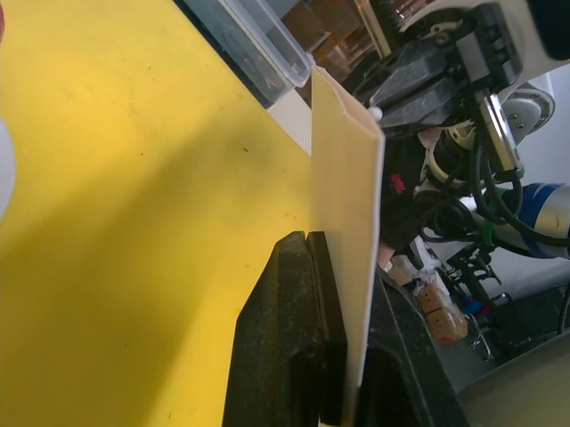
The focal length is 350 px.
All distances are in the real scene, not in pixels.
The direct distance between point (x=280, y=152) and point (x=525, y=61) works out to 24 cm.
The range offset of point (x=431, y=173) beyond point (x=302, y=238) is 24 cm.
The camera sees point (x=20, y=223) at a depth of 14 cm.
